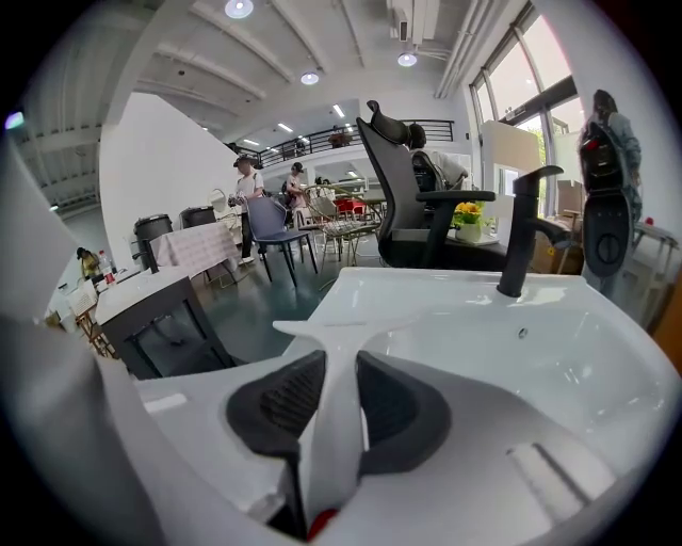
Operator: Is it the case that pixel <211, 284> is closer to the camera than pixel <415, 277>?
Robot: No.
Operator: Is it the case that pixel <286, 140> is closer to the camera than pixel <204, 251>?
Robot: No.
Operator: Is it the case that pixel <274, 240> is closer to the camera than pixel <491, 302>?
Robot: No.
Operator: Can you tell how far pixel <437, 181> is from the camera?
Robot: 92.2 centimeters.
